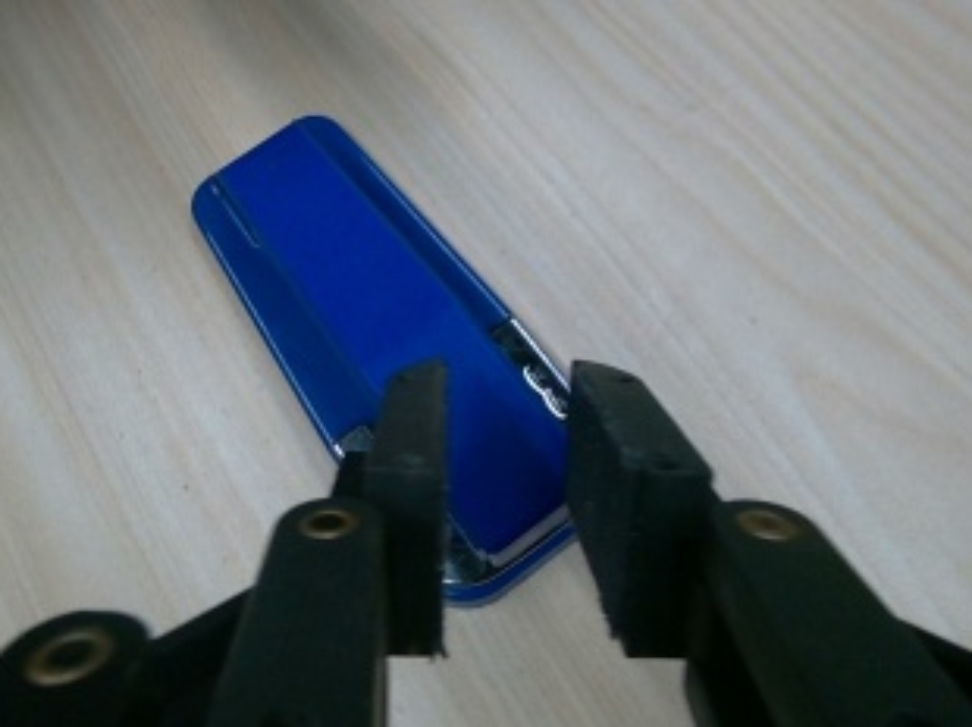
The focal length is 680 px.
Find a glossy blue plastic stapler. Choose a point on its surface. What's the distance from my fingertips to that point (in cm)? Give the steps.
Where the fingertips would meet: at (504, 415), depth ≈ 11.2 cm
Glossy blue plastic stapler: at (365, 299), depth ≈ 17.0 cm
Ahead = object depth - fingertip depth = 17.0 - 11.2 = 5.8 cm
Right of the fingertips ≈ -3.0 cm
Down from the fingertips ≈ -2.5 cm
Straight-line distance = √(ahead² + right² + down²) = √(5.8² + (-3.0)² + (-2.5)²) = 7.0 cm
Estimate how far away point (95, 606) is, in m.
0.169
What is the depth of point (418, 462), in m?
0.077
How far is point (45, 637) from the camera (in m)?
0.059
